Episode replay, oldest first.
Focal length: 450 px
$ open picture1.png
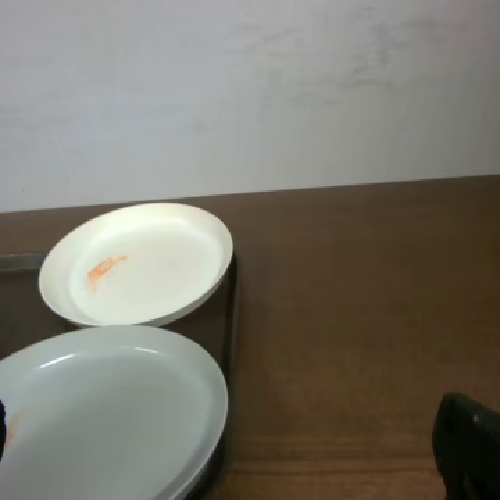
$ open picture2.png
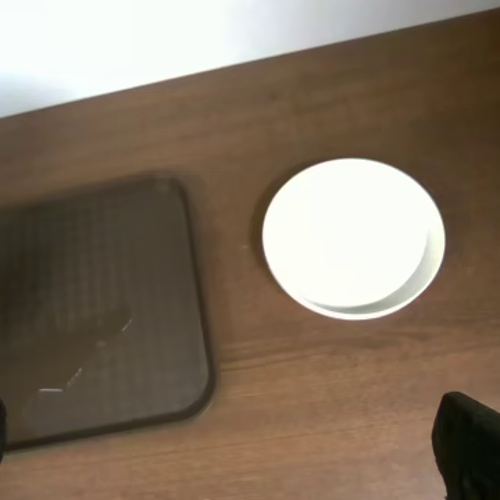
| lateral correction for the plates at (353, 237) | Right |
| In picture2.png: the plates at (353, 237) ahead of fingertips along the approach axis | 39.3 cm |
